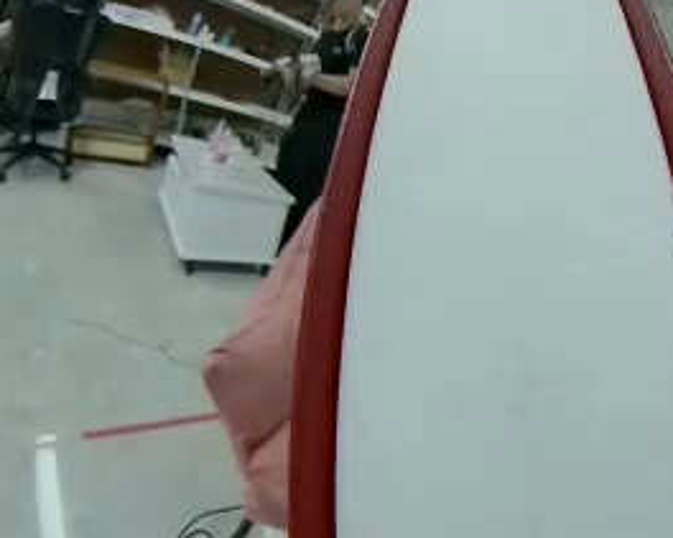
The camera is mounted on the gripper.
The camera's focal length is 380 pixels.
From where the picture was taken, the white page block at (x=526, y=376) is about 56 millimeters away.
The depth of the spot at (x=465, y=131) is 81 millimeters.
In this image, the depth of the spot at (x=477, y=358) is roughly 61 millimeters.
